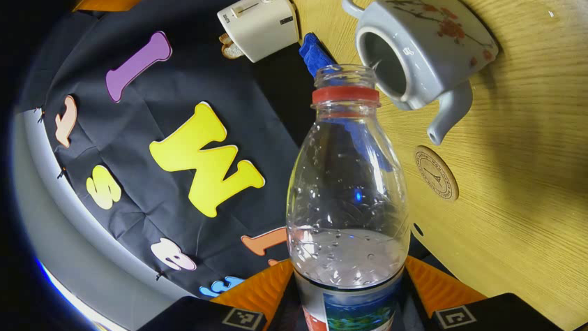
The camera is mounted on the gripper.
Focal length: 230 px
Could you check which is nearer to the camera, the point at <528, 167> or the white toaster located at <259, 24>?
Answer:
the point at <528, 167>
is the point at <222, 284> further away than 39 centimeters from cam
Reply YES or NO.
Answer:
YES
